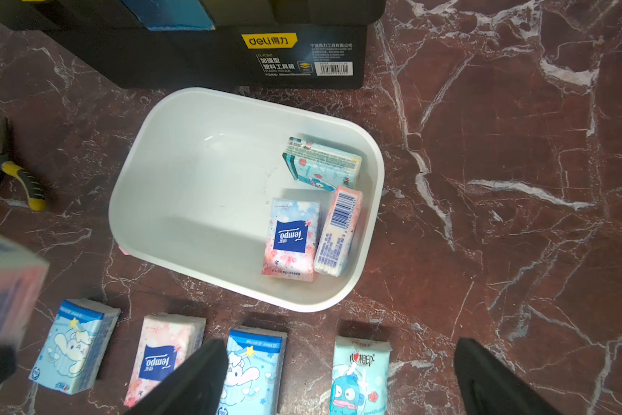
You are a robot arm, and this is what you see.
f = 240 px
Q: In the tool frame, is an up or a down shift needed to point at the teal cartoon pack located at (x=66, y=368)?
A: down
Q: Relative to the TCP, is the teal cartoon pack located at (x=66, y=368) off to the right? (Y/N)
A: N
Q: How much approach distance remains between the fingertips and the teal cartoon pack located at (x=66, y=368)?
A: 0.084 m
